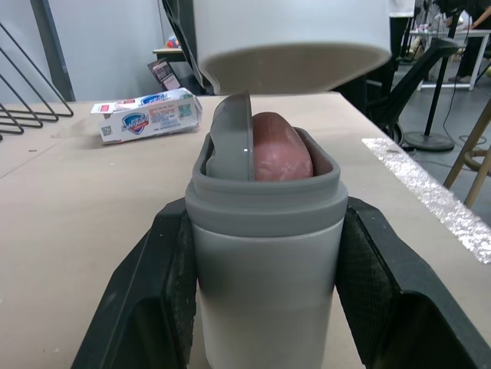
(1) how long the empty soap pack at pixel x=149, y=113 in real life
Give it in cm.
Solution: close to 11.5 cm
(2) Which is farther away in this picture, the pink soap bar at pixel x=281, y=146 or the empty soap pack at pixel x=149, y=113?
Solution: I'd go with the empty soap pack.
